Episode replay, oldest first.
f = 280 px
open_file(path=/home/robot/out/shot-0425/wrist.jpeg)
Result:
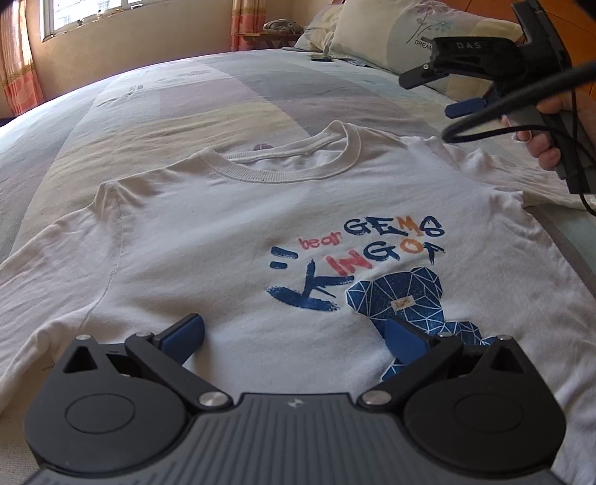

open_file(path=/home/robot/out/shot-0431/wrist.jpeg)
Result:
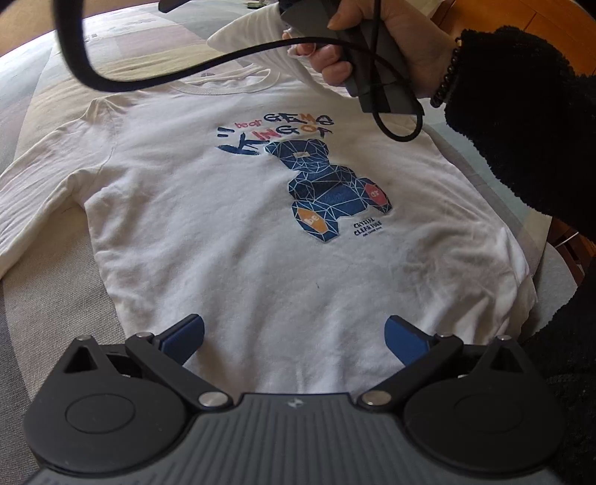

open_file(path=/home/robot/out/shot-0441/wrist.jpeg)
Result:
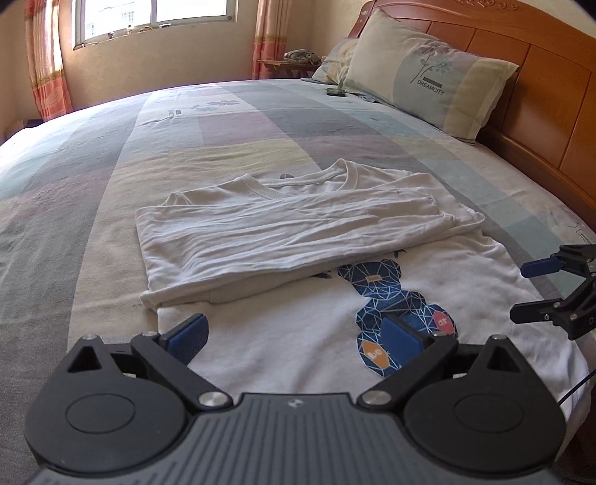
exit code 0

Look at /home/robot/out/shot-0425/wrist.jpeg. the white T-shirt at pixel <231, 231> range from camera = 7.6 inches
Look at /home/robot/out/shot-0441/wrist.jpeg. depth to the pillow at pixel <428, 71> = 27.3 inches
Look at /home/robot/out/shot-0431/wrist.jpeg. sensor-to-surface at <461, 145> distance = 16.0 inches
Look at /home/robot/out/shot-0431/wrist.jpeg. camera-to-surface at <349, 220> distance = 9.1 inches
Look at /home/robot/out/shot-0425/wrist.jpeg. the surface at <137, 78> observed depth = 25.8 inches
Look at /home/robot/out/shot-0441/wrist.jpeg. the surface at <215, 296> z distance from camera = 8.8 inches
